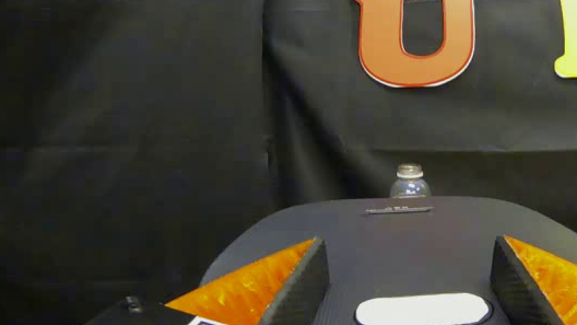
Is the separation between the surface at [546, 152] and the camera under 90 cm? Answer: yes
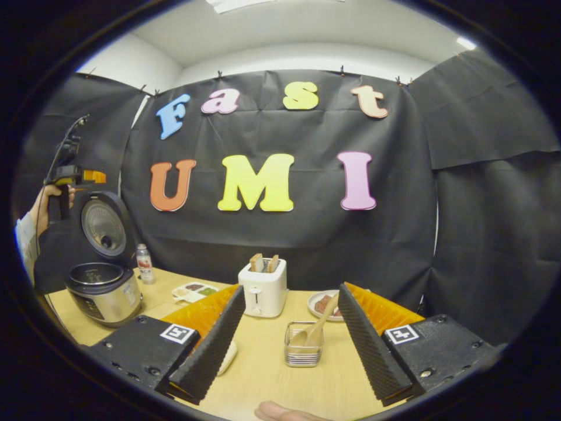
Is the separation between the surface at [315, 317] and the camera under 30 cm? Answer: no
